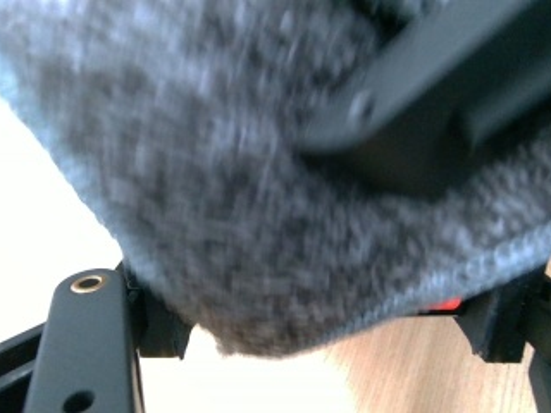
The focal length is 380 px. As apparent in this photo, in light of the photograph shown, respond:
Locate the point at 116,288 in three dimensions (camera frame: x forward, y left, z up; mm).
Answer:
(85, 36, -19)

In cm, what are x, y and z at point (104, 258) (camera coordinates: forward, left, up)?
(24.8, 11.4, -3.5)

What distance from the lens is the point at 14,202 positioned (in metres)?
0.322

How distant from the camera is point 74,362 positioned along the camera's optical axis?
6.5cm

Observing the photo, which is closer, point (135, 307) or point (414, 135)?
point (414, 135)

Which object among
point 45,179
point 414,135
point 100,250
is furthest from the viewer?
point 45,179

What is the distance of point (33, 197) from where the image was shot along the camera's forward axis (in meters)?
0.317

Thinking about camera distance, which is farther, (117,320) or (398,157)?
(117,320)

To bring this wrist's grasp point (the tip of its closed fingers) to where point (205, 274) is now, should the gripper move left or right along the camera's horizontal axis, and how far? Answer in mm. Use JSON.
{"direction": "left", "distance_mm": 22}

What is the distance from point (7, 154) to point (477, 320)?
0.436 m

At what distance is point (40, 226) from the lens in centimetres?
29.0

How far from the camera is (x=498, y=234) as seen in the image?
0.057m

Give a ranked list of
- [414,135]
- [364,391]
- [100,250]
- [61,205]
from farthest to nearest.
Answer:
[61,205] → [100,250] → [364,391] → [414,135]

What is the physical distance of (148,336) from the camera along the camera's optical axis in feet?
0.304

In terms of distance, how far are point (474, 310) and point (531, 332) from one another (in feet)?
0.044

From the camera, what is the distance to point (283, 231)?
2.43 inches

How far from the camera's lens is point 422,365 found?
15.5 centimetres

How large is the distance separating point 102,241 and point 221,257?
225mm

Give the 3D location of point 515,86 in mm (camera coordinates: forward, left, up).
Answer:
(44, -29, 14)

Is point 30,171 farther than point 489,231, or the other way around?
point 30,171

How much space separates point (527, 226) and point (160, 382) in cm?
18.3

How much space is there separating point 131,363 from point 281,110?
5.0 centimetres

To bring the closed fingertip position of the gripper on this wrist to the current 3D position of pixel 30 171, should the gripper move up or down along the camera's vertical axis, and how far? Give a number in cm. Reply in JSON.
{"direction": "up", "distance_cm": 3.4}

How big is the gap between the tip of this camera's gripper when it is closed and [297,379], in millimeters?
94

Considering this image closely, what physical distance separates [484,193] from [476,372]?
0.409 ft

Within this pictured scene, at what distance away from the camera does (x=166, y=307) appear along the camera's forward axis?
9.0 centimetres

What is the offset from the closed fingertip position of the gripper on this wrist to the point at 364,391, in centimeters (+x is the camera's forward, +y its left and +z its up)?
(4.5, -2.7, -7.6)
